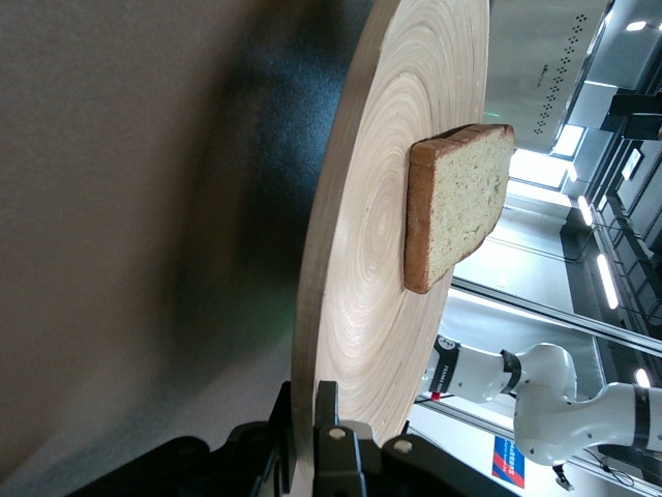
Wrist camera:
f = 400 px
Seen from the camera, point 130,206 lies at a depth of 4 inches.
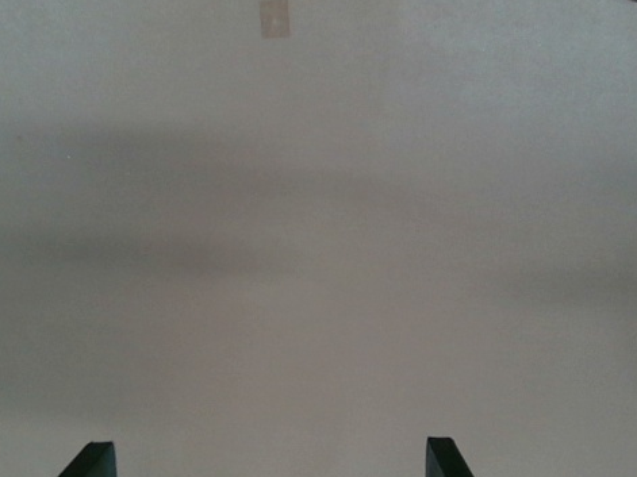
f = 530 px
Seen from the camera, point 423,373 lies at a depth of 21 inches.
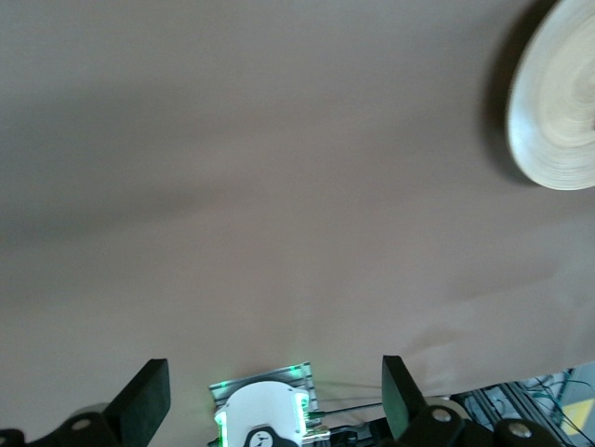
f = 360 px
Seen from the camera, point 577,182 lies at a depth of 22 inches.
